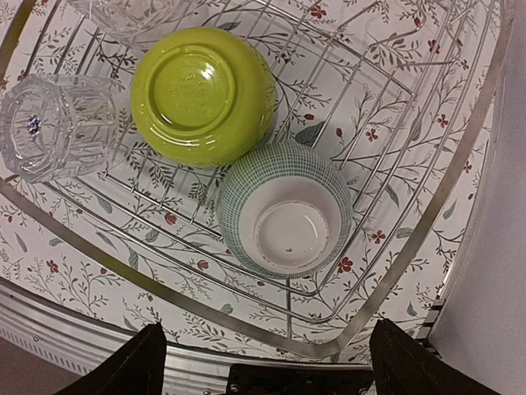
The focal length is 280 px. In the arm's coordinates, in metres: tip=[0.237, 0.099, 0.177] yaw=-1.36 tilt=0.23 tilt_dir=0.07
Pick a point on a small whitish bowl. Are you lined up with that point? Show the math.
Small whitish bowl: at (285, 211)
Spot straight below the gripper: (262, 249)
Gap right in the image ≈ 0.014 m
Gap up in the image ≈ 0.025 m
Image right, in the arm's axes = (cos(yaw), sin(yaw)) = (cos(-1.36), sin(-1.36)) = (0.209, -0.978)
Image up, in the arm's axes = (-sin(yaw), cos(yaw)) = (0.978, 0.209)
Move = gap right · image right + gap up · image up = 0.014 · (0.209, -0.978) + 0.025 · (0.978, 0.209) = (0.027, -0.008) m
Target = tip + move = (0.237, 0.099) + (0.027, -0.008) = (0.264, 0.091) m
Length of the move = √(0.027² + (-0.008)²) = 0.028 m
Lined up (within 0.02 m)? 0.028 ≥ 0.02, so no
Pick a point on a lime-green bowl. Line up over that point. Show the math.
Lime-green bowl: at (203, 90)
Spot straight below the gripper: (262, 249)
Gap right in the image ≈ -0.035 m
Gap up in the image ≈ 0.101 m
Image right, in the arm's axes = (cos(yaw), sin(yaw)) = (cos(-1.36), sin(-1.36)) = (0.209, -0.978)
Image up, in the arm's axes = (-sin(yaw), cos(yaw)) = (0.978, 0.209)
Move = gap right · image right + gap up · image up = -0.035 · (0.209, -0.978) + 0.101 · (0.978, 0.209) = (0.091, 0.055) m
Target = tip + move = (0.237, 0.099) + (0.091, 0.055) = (0.328, 0.154) m
Length of the move = √(0.091² + 0.055²) = 0.106 m
Lined up already (within 0.02 m)? 0.106 ≥ 0.02, so no
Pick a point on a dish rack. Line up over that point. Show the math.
Dish rack: at (149, 195)
Spot straight below the gripper: (262, 249)
Gap right in the image ≈ -0.105 m
Gap up in the image ≈ 0.020 m
Image right, in the arm's axes = (cos(yaw), sin(yaw)) = (cos(-1.36), sin(-1.36)) = (0.209, -0.978)
Image up, in the arm's axes = (-sin(yaw), cos(yaw)) = (0.978, 0.209)
Move = gap right · image right + gap up · image up = -0.105 · (0.209, -0.978) + 0.020 · (0.978, 0.209) = (-0.002, 0.107) m
Target = tip + move = (0.237, 0.099) + (-0.002, 0.107) = (0.235, 0.206) m
Length of the move = √((-0.002)² + 0.107²) = 0.107 m
Lined up already (within 0.02 m)? 0.107 ≥ 0.02, so no
